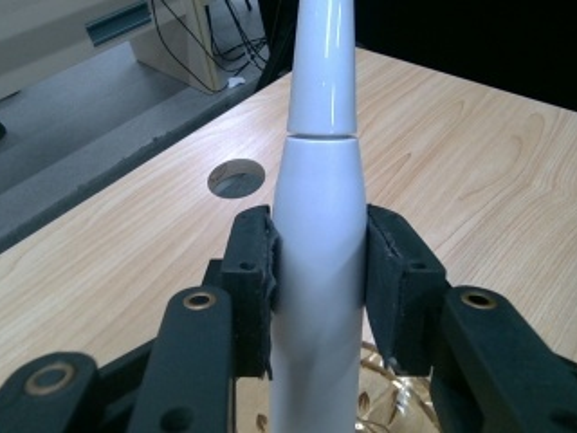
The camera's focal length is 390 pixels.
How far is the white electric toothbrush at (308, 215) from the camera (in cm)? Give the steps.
Real size ≈ 2.2 cm
Opposite edges: (274, 215), (364, 217)
Size in pixels = √((364 - 274)² + (217 - 215)²) = 90 px
Depth = focal length · real size / size in pixels = 390 · 2.2 / 90 = 9.5 cm
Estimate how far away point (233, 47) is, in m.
1.797
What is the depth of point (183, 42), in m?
1.481
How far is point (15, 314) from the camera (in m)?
0.265
